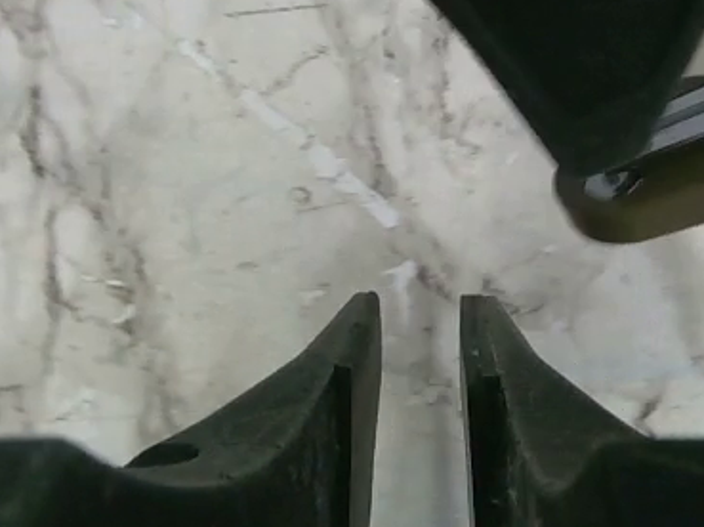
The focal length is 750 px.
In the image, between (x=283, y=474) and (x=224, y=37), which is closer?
(x=283, y=474)

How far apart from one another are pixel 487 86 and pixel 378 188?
48 millimetres

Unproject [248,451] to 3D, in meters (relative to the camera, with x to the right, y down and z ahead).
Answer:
(-0.010, 0.019, 0.078)

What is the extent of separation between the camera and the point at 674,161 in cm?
10.8

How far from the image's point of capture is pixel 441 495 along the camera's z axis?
0.20m

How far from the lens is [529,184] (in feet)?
0.72

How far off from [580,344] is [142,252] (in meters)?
0.13

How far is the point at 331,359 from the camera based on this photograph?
0.355ft

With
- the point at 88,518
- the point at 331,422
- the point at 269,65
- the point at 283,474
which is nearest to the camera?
the point at 88,518

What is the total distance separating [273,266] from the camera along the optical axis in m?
0.22

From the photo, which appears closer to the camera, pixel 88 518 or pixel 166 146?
pixel 88 518

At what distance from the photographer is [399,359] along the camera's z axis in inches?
8.24

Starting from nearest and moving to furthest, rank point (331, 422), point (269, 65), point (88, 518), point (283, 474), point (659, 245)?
1. point (88, 518)
2. point (283, 474)
3. point (331, 422)
4. point (659, 245)
5. point (269, 65)

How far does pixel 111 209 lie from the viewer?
0.23 m

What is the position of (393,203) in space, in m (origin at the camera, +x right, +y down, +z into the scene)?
(0.013, -0.018, 0.222)

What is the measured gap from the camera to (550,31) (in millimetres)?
85

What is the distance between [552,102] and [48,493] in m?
0.08

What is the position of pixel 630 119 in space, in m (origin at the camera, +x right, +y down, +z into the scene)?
(0.036, -0.019, 0.093)

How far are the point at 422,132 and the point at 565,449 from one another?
0.17 meters

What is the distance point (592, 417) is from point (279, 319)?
13.8 centimetres

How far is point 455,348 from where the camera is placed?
209 mm

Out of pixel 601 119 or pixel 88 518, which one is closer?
pixel 88 518

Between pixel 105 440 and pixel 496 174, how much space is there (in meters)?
0.13
